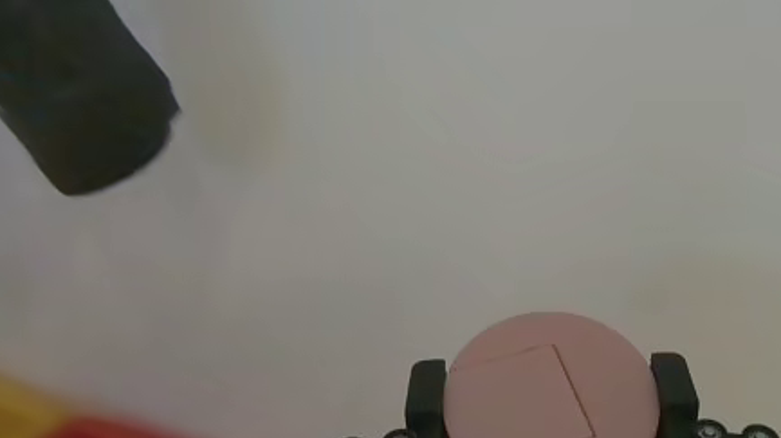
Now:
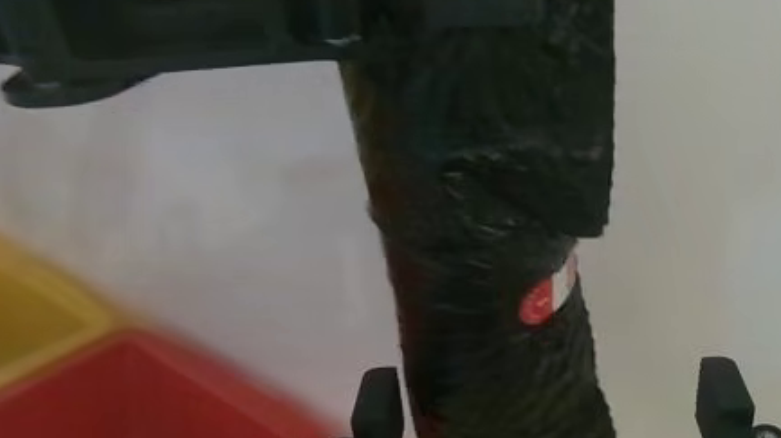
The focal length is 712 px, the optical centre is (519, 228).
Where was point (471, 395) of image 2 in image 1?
moved
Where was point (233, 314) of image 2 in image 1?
[179, 389]
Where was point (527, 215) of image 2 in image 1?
moved
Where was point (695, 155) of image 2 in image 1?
[564, 192]
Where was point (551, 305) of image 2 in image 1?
moved
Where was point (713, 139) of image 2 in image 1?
[576, 177]
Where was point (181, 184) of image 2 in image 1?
[116, 274]
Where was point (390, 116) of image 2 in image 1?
moved
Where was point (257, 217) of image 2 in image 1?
[192, 295]
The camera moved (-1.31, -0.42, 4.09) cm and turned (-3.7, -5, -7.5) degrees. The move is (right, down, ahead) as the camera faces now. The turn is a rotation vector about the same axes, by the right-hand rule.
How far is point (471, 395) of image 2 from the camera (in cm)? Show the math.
In image 1: it moved, so can't triangulate
Depth by eye ≈ 14.3 cm
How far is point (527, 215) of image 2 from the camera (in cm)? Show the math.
In image 1: it moved, so can't triangulate
Depth by eye ≈ 12.6 cm
